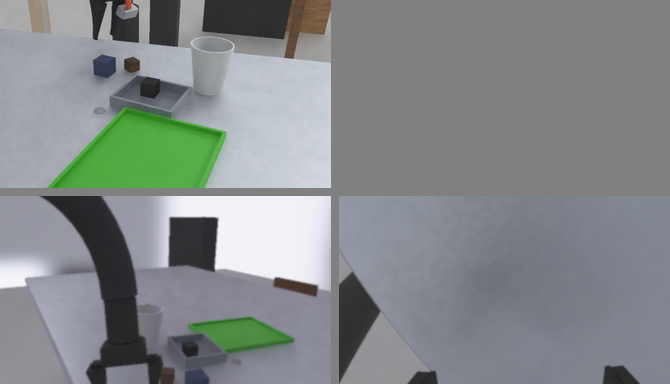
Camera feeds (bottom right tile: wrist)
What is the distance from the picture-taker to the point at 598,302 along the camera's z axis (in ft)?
0.336

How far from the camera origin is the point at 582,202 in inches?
3.37

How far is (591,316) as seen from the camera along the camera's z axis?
0.105 meters

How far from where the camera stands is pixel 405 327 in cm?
10.3

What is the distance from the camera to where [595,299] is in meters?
0.102

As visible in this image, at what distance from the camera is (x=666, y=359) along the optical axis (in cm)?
12.0
